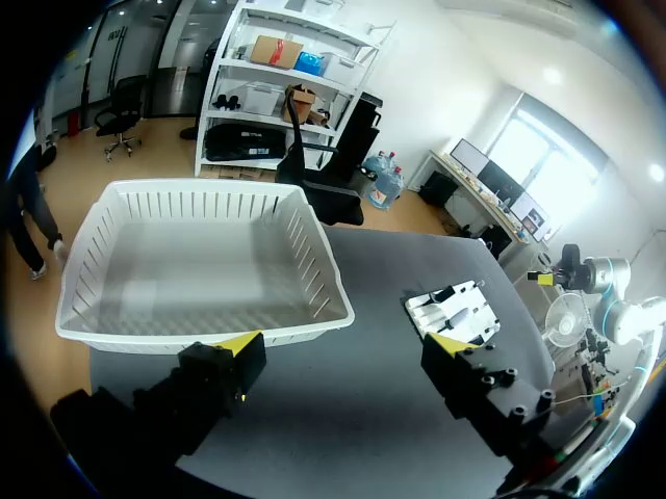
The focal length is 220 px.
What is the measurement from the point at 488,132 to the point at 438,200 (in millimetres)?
1403

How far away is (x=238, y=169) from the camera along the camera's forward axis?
1672mm

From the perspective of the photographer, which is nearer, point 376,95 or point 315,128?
point 315,128

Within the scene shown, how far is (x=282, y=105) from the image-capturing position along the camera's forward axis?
4.500 feet

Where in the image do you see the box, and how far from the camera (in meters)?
(322,260), 0.276 meters

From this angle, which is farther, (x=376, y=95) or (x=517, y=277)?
(x=517, y=277)

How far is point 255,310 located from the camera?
0.852ft

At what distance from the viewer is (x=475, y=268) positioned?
615mm

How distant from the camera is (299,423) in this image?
0.593ft

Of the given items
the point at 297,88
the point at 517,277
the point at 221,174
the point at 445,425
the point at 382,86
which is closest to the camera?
the point at 445,425

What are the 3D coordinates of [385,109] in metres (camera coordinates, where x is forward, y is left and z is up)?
(2.015, -0.474, 1.606)

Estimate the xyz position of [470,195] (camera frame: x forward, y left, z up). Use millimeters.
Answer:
(2706, -1854, 846)

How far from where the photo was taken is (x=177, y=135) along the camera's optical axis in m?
1.74

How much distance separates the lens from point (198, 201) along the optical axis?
0.29 meters

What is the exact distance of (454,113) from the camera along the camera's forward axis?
7.212 feet

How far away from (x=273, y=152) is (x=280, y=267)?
5.770ft

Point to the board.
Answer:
(454, 312)

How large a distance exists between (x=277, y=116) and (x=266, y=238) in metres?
1.54

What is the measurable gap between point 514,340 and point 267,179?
6.506 ft
